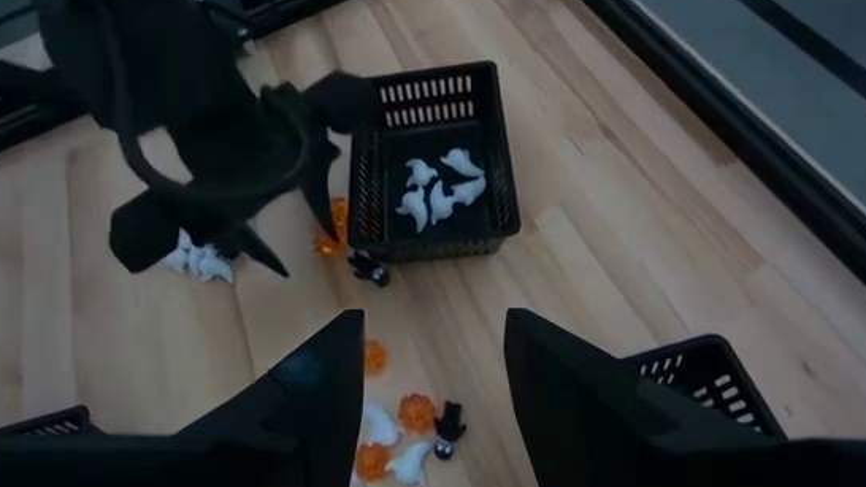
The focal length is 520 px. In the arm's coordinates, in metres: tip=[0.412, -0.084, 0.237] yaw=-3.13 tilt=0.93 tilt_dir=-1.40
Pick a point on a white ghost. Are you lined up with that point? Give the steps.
White ghost: pixel (405, 465)
Spot straight below the gripper: (486, 477)
Gap right in the image ≈ -0.047 m
Gap up in the image ≈ 0.007 m
Image right, in the arm's axes = (cos(yaw), sin(yaw)) = (cos(-3.13), sin(-3.13)) = (-1.000, -0.012)
Image up, in the arm's axes = (-sin(yaw), cos(yaw)) = (0.012, -1.000)
Move = gap right × image right + gap up × image up = -0.047 × (-1.000, -0.012) + 0.007 × (0.012, -1.000) = (0.047, -0.006) m
Goal = tip + move = (0.412, -0.084) + (0.047, -0.006) = (0.459, -0.090) m
Distance to move = √(0.047² + (-0.006)²) = 0.047 m
Lined up (within 0.02 m)? 0.047 ≥ 0.02, so no
